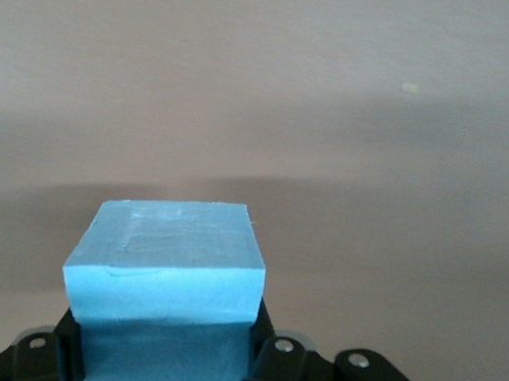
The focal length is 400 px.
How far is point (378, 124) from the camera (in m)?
0.256
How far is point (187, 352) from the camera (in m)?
0.123
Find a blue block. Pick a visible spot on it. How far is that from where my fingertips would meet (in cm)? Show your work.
Where the fingertips would meet: pixel (171, 323), depth ≈ 16.4 cm
Blue block: pixel (166, 276), depth ≈ 11.6 cm
Forward = object depth − fingertip depth = 11.6 − 16.4 = -4.8 cm
Right of the fingertips ≈ 0.2 cm
Down from the fingertips ≈ -3.2 cm
Straight-line distance = √(forward² + right² + down²) = √((-4.8)² + 0.2² + (-3.2)²) = 5.8 cm
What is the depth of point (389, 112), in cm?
25.5
